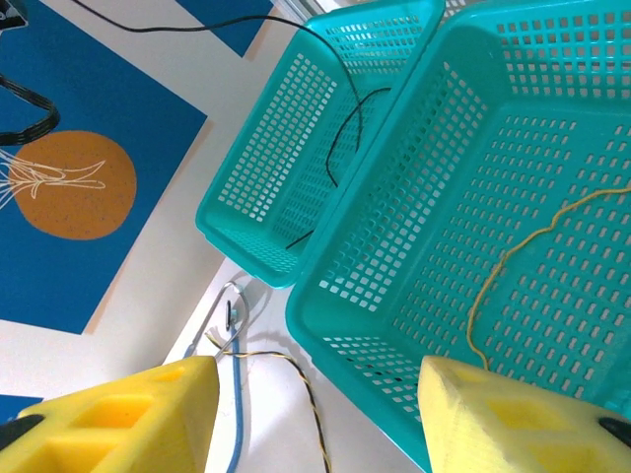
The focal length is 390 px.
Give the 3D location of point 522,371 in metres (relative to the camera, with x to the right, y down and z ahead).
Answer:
(0.167, 0.108, 0.307)

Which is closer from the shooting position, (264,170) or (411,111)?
(411,111)

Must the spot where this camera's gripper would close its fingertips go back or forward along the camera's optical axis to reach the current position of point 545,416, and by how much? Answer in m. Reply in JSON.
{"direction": "back", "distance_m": 0.026}

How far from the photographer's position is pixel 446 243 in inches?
15.55

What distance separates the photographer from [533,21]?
320 millimetres

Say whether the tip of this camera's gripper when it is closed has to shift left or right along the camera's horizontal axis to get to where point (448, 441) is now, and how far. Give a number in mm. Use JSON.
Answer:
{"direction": "right", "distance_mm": 25}

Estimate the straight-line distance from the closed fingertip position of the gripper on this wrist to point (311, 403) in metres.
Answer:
0.375

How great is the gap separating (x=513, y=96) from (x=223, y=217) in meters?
0.398

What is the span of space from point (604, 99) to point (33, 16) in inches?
24.49

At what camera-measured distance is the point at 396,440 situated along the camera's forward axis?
25.1 cm

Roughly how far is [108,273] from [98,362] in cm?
16.9

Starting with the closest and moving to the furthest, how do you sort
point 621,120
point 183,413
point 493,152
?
point 183,413
point 621,120
point 493,152

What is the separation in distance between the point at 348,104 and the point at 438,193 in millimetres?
252

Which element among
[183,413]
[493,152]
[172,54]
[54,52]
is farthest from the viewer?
[172,54]

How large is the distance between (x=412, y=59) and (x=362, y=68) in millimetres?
206

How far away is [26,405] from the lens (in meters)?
0.624

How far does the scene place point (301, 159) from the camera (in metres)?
0.609

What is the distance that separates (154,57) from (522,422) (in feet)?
2.029

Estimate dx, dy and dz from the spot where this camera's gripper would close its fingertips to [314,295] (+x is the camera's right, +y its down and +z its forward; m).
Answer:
(-0.001, 0.022, 0.274)

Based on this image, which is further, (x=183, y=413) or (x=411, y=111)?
(x=411, y=111)

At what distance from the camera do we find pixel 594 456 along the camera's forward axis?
0.187 ft

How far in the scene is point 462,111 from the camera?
396 millimetres

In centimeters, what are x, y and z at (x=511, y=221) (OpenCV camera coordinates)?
(18.4, -1.4, 35.9)

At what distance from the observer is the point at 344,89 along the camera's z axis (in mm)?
607

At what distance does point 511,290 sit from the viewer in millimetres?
336

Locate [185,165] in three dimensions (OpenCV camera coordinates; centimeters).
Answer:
(-20.8, -11.6, 62.9)
